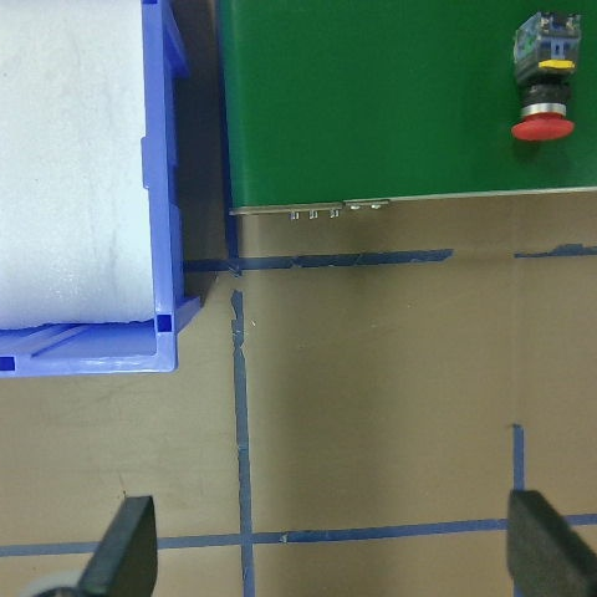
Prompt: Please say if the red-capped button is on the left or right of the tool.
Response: right

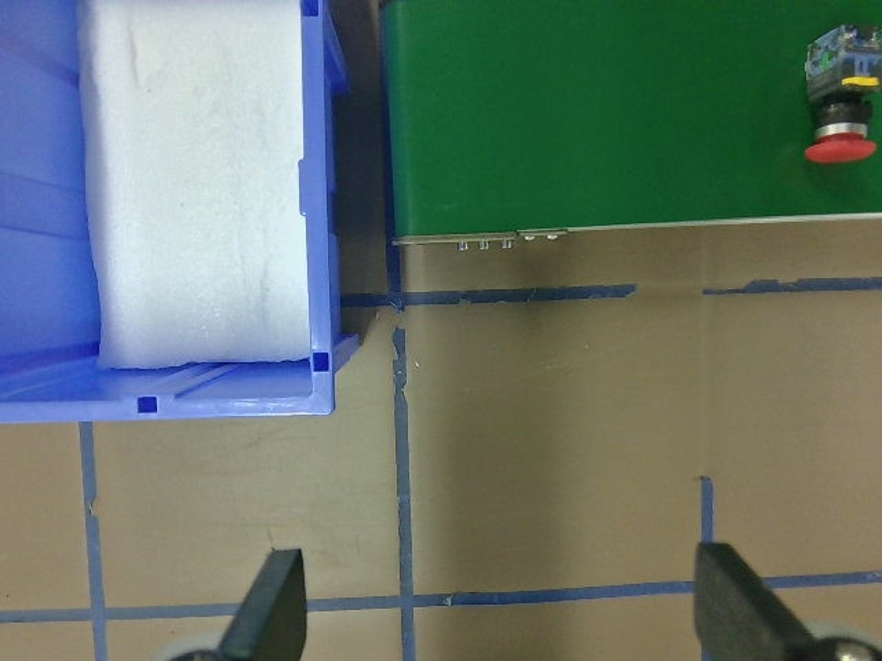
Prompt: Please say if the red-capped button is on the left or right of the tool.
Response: right

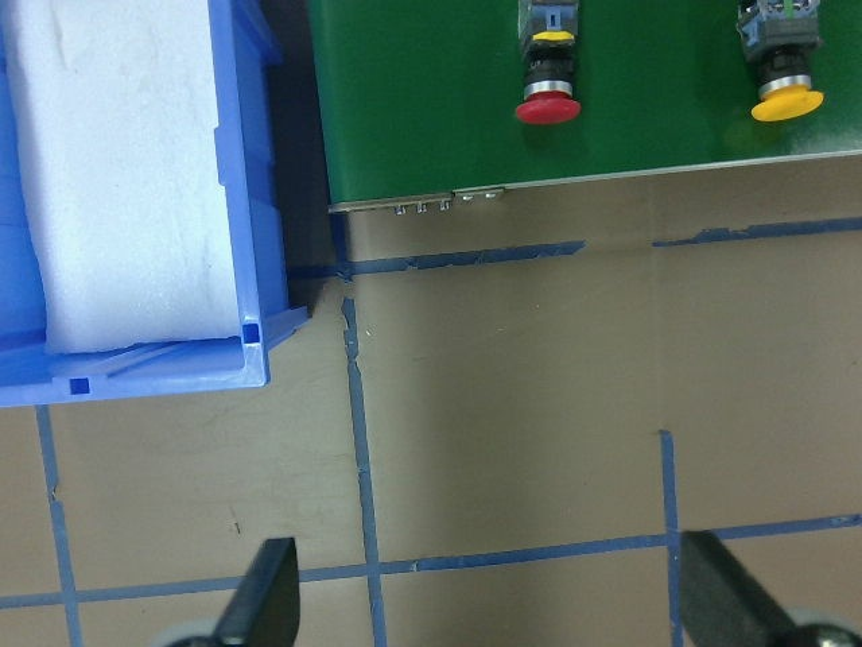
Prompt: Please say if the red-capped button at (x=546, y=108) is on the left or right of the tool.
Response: right

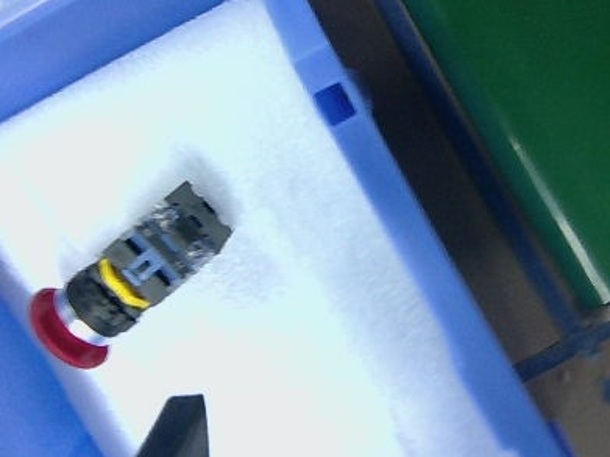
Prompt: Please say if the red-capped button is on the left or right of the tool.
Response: left

